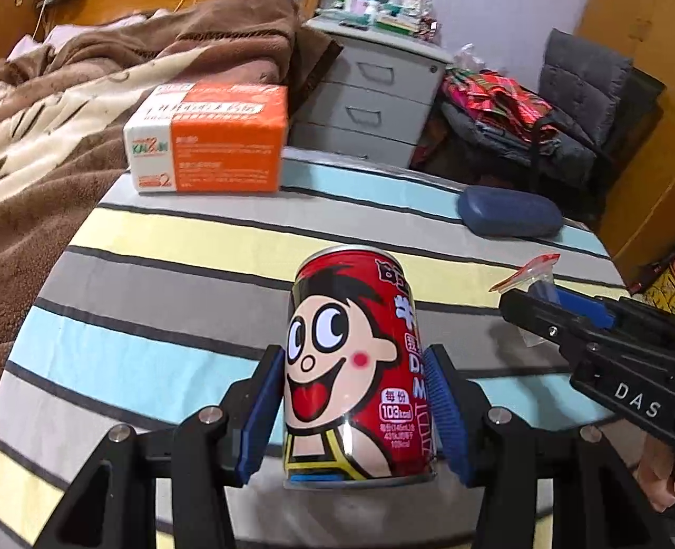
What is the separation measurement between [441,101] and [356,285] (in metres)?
0.871

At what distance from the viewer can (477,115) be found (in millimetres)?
629

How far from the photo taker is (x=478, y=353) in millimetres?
196

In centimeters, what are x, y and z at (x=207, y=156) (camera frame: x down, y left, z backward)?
(-8.7, 9.7, -21.6)

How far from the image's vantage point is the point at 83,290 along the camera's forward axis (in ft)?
0.538

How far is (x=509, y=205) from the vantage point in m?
0.282

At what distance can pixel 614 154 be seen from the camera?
2.199ft

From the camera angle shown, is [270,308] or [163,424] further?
[270,308]

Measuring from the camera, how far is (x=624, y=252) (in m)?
0.666

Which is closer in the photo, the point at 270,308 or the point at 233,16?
the point at 270,308

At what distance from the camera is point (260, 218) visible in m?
0.238

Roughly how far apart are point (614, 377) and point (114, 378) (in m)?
0.245

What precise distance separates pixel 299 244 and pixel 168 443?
175mm

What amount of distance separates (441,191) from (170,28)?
2.733ft

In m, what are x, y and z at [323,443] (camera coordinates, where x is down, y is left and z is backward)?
(0.047, 0.004, -0.082)

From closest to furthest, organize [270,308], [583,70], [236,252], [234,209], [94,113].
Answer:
[270,308], [236,252], [234,209], [94,113], [583,70]

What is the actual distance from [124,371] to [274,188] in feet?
0.576

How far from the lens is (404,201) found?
0.947 feet

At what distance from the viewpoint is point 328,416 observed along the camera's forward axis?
8.6cm

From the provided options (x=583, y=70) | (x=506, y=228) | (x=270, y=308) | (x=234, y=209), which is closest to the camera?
(x=270, y=308)

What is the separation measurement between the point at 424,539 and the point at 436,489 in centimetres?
2.9

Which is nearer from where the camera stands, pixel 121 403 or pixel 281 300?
pixel 121 403

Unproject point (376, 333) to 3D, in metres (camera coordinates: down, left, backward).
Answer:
(0.018, -0.012, -0.097)
